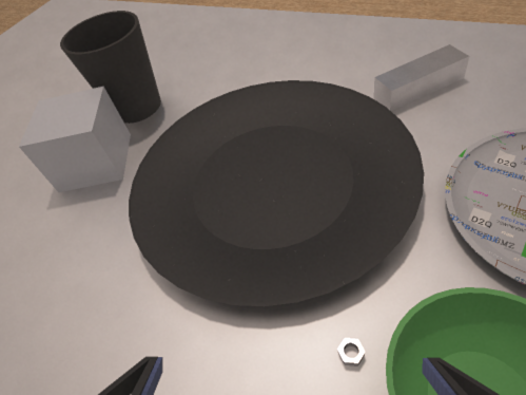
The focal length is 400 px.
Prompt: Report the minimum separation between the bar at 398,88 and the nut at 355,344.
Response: 20.6 cm

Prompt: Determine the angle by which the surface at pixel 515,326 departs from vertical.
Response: 31°

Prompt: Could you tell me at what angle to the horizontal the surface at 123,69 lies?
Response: 83°

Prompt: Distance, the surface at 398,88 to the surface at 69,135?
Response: 27.1 cm

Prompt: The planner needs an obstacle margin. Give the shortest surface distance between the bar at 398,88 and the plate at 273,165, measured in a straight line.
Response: 1.3 cm

